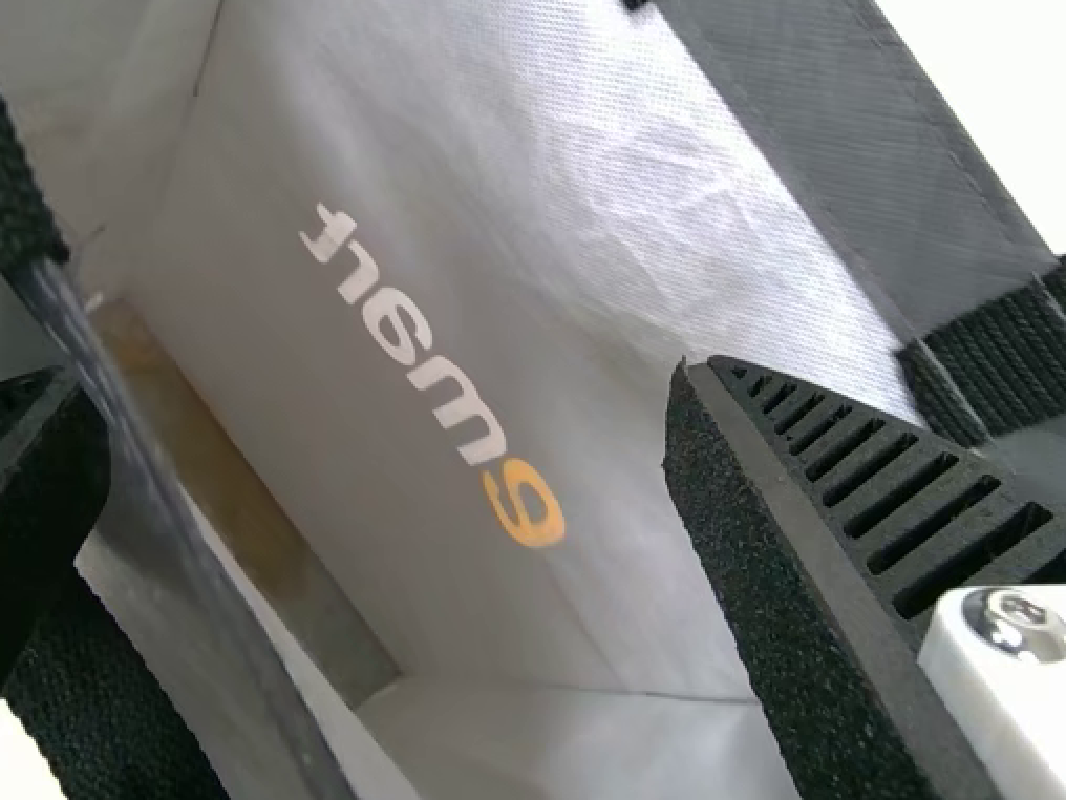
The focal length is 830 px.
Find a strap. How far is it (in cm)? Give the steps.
Pixel: (1029, 358)
Edge pixels: (985, 306), (1048, 417)
Size in the image = sqrt((1048 - 985)^2 + (417 - 306)^2) = 128 px
True size: about 2.4 cm
Depth = focal length * true size / size in the image = 830 * 2.4 / 128 = 15.6 cm
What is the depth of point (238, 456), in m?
0.460
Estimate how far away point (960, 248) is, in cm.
15.4
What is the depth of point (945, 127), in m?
0.147
